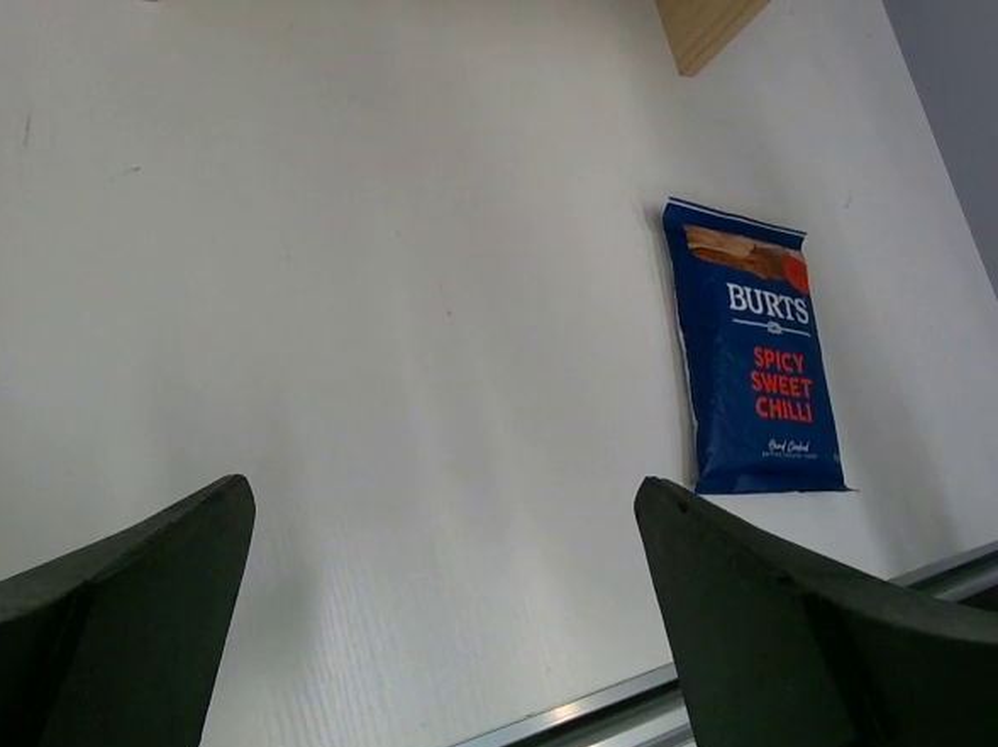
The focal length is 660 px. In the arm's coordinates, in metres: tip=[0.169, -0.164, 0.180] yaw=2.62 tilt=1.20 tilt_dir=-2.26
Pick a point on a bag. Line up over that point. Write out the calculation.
Bag: at (758, 390)
Where the gripper would land: (302, 557)
Error right in the image: about 0.273 m
Error up in the image: about 0.114 m
Image right, in the arm's axes = (cos(yaw), sin(yaw)) = (cos(2.62), sin(2.62)) = (-0.867, 0.498)
Image up, in the arm's axes = (-sin(yaw), cos(yaw)) = (-0.498, -0.867)
Move = error right * image right + error up * image up = 0.273 * (-0.867, 0.498) + 0.114 * (-0.498, -0.867) = (-0.293, 0.037) m
Target = tip + move = (0.169, -0.164) + (-0.293, 0.037) = (-0.124, -0.127) m
Distance to move = sqrt((-0.293)^2 + 0.037^2) = 0.295 m
Lined up before the move (within 0.02 m)? 0.295 >= 0.02, so no
